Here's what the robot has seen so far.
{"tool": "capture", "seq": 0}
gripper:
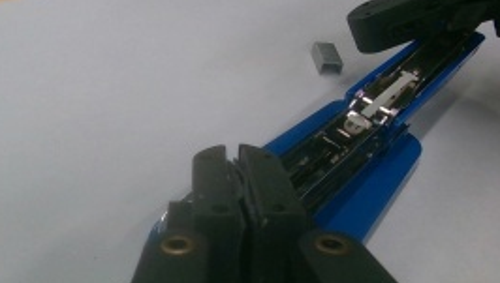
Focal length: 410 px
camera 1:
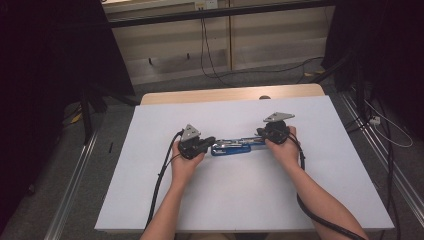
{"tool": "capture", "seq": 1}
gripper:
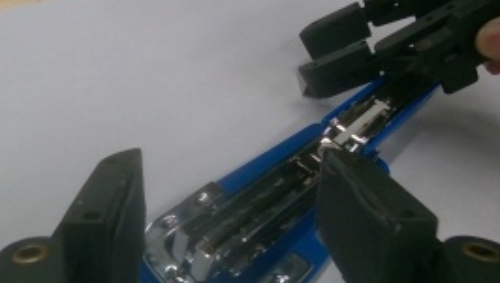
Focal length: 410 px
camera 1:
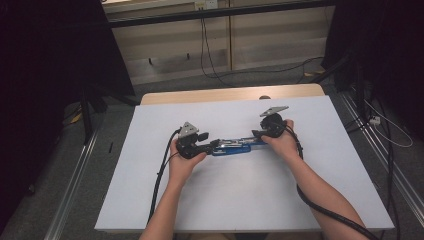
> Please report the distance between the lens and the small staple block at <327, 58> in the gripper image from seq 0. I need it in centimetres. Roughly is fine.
It's roughly 25 cm from the lens.
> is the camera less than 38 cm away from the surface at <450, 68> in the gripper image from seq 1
yes
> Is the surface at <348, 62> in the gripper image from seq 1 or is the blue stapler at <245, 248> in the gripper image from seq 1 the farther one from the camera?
Farther: the surface at <348, 62> in the gripper image from seq 1
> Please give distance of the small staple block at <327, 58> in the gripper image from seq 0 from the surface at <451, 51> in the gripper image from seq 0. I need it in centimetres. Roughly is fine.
Estimated: 6 cm.
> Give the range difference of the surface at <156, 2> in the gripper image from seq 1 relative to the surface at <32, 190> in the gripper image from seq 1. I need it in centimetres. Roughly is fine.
15 cm more distance.
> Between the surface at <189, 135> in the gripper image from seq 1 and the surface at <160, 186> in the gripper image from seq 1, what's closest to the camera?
The surface at <160, 186> in the gripper image from seq 1 is closer to the camera.
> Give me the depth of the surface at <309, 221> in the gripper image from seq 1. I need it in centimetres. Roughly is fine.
It's about 17 cm away.
